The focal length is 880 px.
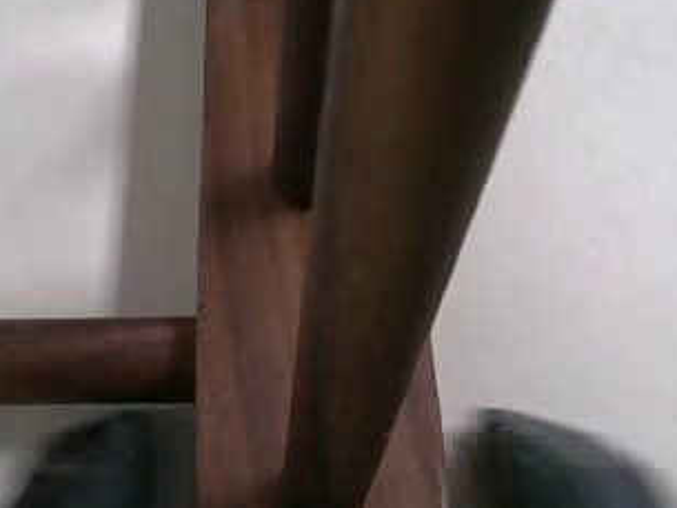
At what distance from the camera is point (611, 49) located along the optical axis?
0.14 meters

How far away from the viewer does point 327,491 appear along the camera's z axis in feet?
0.26

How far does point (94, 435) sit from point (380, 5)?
0.223ft

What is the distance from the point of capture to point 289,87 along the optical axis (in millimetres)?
94

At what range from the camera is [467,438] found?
99 millimetres

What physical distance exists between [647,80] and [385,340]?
0.307 ft

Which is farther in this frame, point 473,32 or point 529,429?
point 529,429

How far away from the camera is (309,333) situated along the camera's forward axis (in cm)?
6.4

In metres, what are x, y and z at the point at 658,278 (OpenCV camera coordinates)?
(0.040, 0.004, 0.118)

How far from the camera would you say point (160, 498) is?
0.10 meters

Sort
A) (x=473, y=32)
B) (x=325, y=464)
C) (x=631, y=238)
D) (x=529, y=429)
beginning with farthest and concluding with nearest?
(x=631, y=238) → (x=529, y=429) → (x=325, y=464) → (x=473, y=32)

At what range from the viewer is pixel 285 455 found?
88mm

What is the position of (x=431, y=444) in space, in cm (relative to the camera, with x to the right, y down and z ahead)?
(1.0, 2.0, 9.3)

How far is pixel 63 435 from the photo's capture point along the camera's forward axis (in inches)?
3.73

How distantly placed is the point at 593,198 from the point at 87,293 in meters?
0.07

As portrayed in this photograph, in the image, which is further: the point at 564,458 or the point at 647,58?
the point at 647,58

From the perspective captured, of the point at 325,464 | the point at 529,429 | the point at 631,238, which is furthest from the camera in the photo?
the point at 631,238

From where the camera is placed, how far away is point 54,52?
13.2 cm

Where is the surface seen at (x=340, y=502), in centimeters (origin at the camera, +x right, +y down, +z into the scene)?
(0.0, 2.3, 8.0)

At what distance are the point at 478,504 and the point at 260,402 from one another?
0.03m

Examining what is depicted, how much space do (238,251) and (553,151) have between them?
5.0 centimetres
